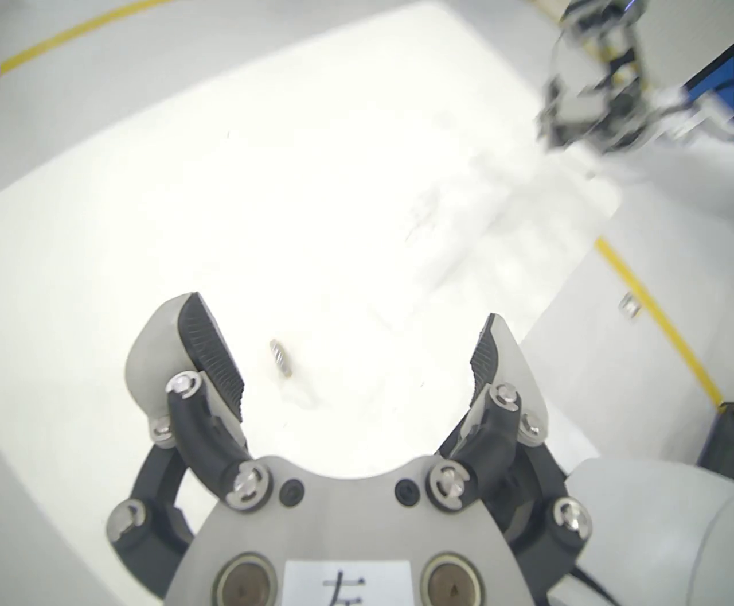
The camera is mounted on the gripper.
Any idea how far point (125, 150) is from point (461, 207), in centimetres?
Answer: about 47.1 centimetres
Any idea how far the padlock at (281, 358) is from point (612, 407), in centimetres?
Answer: about 55.8 centimetres
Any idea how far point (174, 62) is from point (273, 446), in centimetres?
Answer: about 54.4 centimetres
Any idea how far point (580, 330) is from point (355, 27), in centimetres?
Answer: about 66.5 centimetres
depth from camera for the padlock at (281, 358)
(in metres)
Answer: about 0.323 metres
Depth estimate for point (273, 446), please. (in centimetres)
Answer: about 30.3 centimetres
